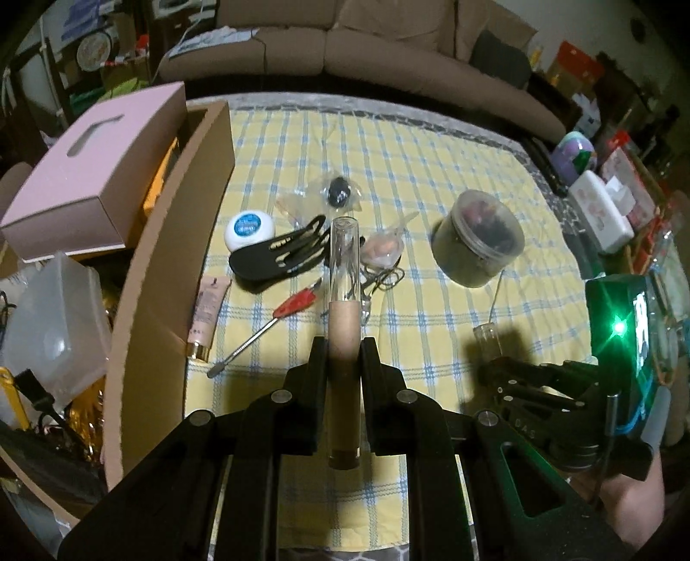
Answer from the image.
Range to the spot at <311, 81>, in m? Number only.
0.728
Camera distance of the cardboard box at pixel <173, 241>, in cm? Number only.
14.9
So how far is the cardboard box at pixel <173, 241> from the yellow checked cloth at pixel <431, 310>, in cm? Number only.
22.0
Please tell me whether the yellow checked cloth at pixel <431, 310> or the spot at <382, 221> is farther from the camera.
spot at <382, 221>
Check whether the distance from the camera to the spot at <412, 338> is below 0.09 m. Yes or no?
No.
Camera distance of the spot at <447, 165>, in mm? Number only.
356
